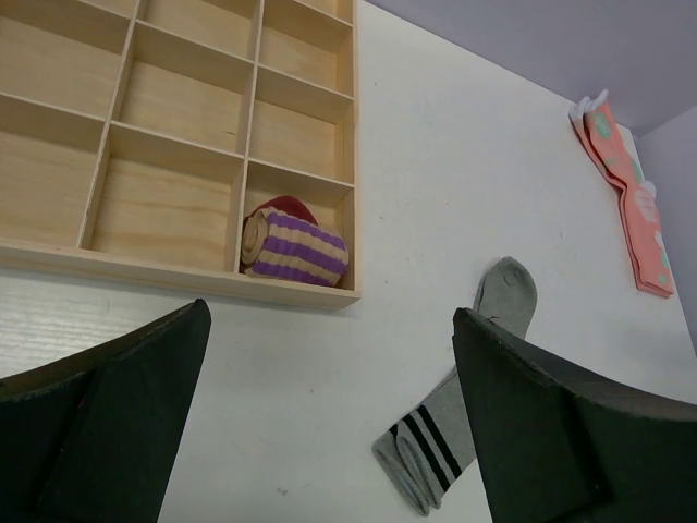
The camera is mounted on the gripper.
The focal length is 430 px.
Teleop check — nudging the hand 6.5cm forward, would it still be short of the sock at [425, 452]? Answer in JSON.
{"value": false}
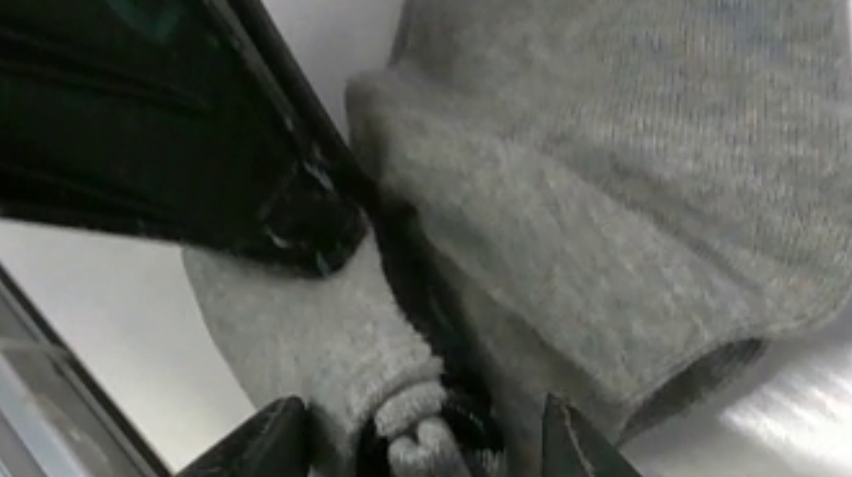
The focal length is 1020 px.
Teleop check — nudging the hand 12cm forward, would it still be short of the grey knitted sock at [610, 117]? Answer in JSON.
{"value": false}
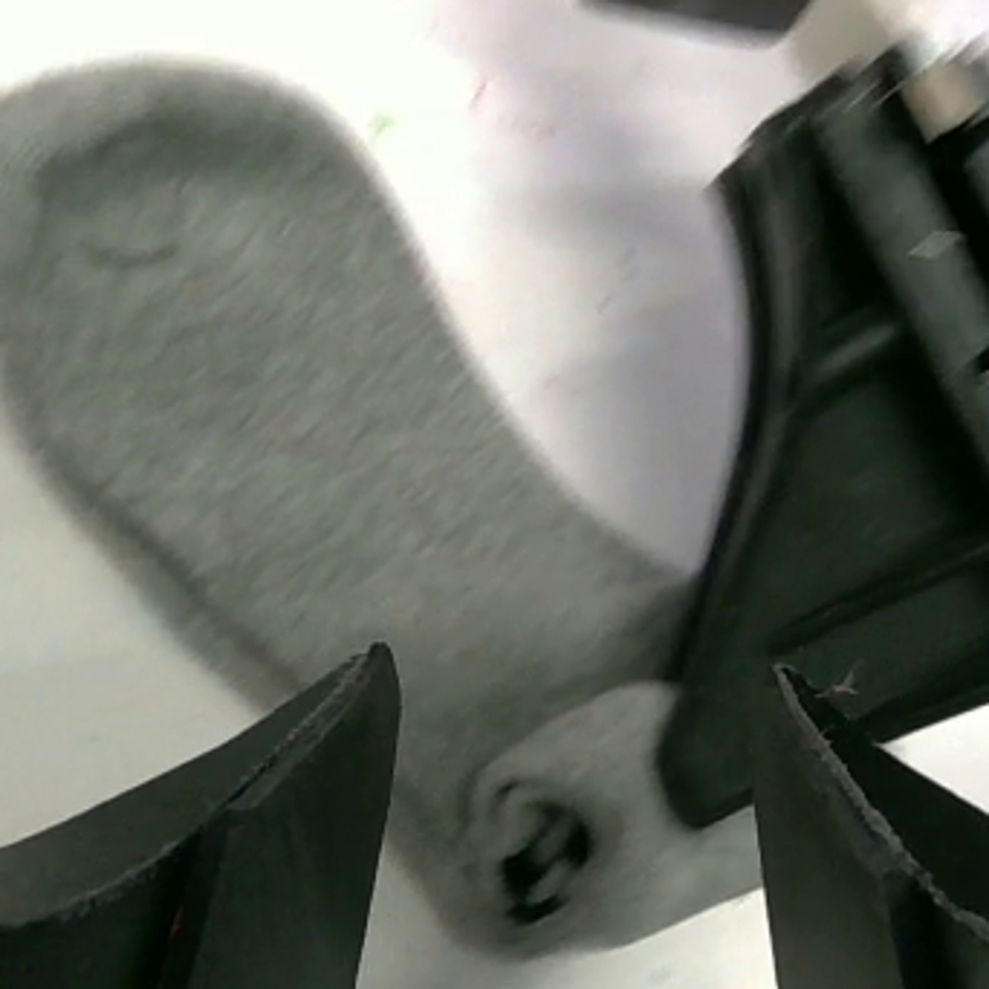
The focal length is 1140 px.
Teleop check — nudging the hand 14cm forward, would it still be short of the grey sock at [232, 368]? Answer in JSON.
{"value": false}
